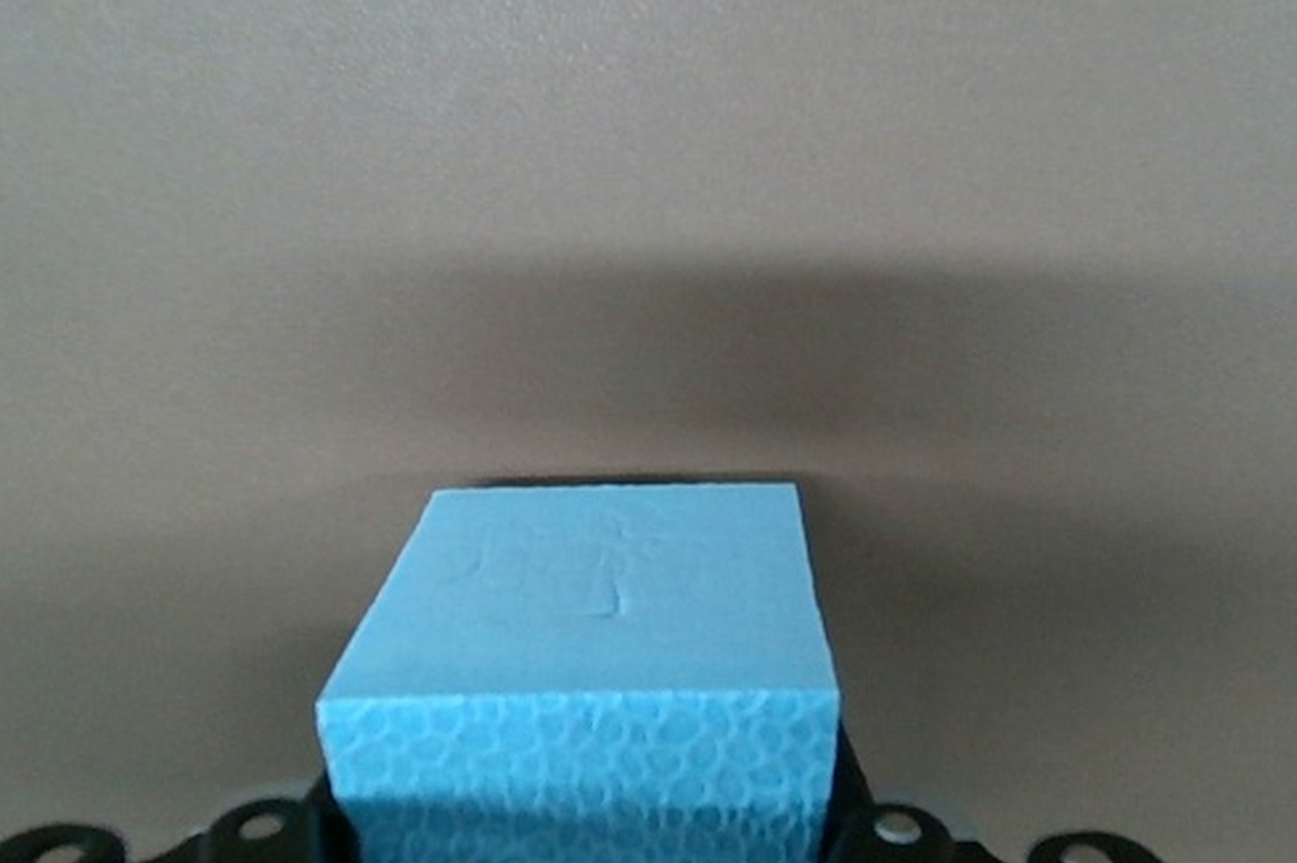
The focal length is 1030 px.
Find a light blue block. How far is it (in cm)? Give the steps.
Position in the image: (578, 708)
Edges: (318, 725), (835, 725)
Size in the image = 835 − 318 = 517 px
Actual size ≈ 5.7 cm
Depth = focal length × actual size / size in the image = 1030 × 5.7 / 517 = 11.4 cm
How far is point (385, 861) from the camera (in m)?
0.12
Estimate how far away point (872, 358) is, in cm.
18.6
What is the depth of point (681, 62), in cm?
17.5
